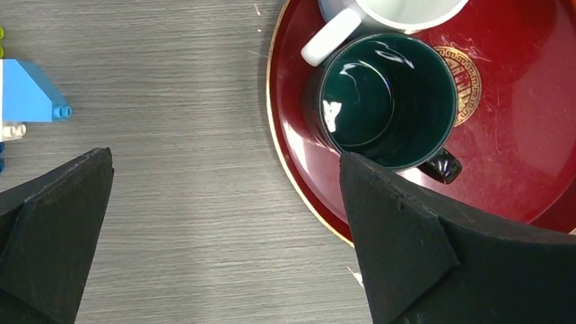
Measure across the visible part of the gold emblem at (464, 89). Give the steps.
Physical span ≈ 6.0 cm
Opposite edges: (453, 48), (471, 115)
Apparent span = √((471 − 453)² + (115 − 48)²) = 69 px
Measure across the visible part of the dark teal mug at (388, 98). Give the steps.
Physical span ≈ 9.1 cm
Opposite edges: (317, 72), (453, 122)
Apparent span = √((453 − 317)² + (122 − 72)²) = 145 px
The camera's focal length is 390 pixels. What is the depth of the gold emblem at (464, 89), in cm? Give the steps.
Depth = focal length × physical span / apparent span = 390 × 6.0 / 69 = 33.9 cm
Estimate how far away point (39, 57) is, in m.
0.327
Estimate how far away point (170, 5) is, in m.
0.327
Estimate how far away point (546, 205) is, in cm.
33.1
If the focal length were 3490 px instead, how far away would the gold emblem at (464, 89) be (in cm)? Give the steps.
Depth = focal length × physical span / apparent span = 3490 × 6.0 / 69 = 303.5 cm
